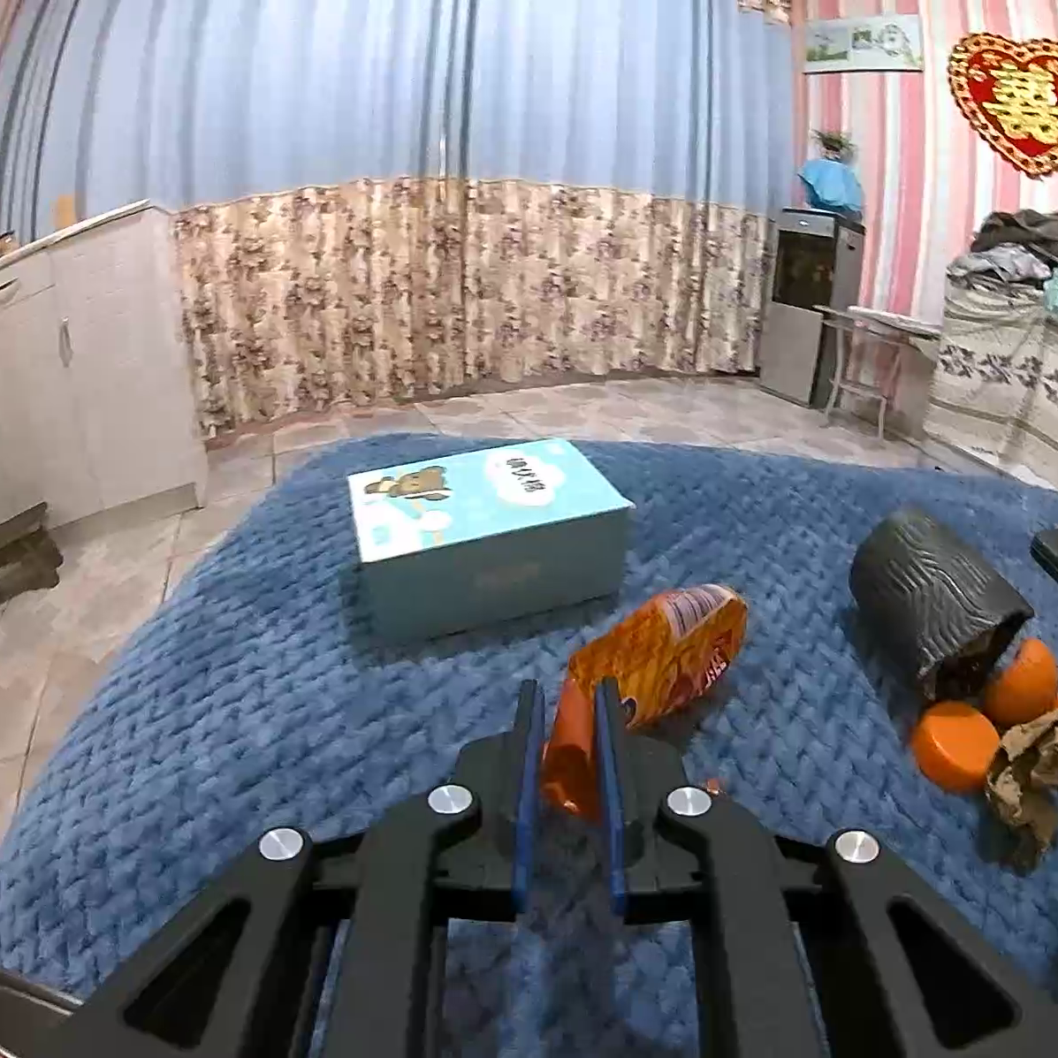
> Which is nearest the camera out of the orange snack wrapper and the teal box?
The orange snack wrapper
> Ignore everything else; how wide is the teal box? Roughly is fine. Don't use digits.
One hundred nine millimetres
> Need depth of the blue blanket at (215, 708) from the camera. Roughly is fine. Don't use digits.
One hundred seventy-one millimetres
